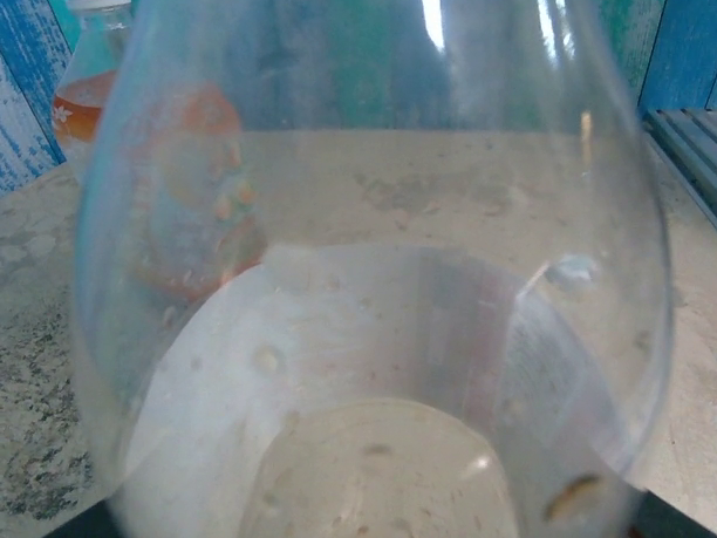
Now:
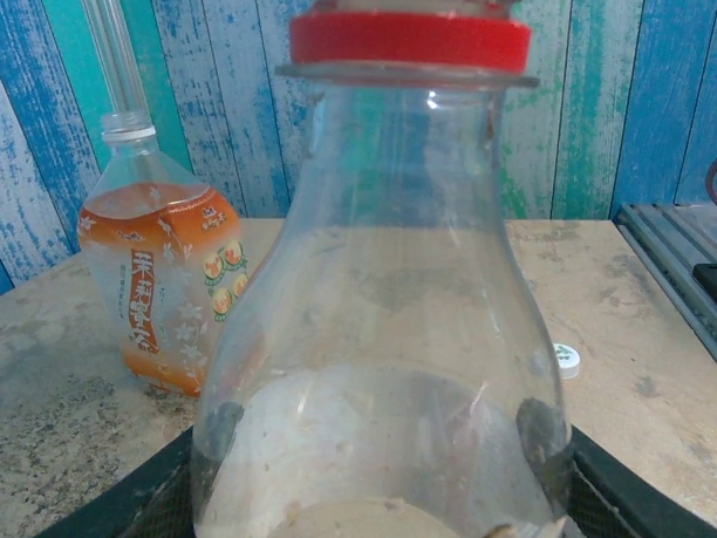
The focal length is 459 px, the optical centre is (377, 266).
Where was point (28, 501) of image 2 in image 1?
[33, 408]
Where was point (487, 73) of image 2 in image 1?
moved
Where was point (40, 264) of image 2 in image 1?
[24, 174]
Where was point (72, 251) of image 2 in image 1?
[57, 161]
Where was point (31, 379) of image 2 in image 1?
[24, 290]
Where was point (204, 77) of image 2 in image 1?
out of view
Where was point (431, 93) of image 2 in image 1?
out of view
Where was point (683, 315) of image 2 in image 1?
[713, 225]
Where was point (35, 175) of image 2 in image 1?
[6, 73]
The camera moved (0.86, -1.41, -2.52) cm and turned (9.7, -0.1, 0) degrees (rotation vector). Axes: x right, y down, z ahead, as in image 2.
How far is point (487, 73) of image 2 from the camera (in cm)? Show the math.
Match in image 1: it moved, so can't triangulate
Depth by eye ~ 6.2 cm
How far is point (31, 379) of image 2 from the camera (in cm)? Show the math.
Match in image 1: (24, 290)
Lens distortion: small
Without the rotation = (24, 290) rotated by (-9.7, 0.1, 0) degrees = (17, 369)
Shift in x = 17 - 31 = -14 px
Pixels from centre = 17 - 377 = -360 px
Depth = (focal length * move right - pixels from centre * move ahead) / shift = (459 * 0.86 - (-360) * (-2.52)) / (-14) = (394.74 - 907.2) / (-14) = -512.46 / (-14) = 36.6 cm
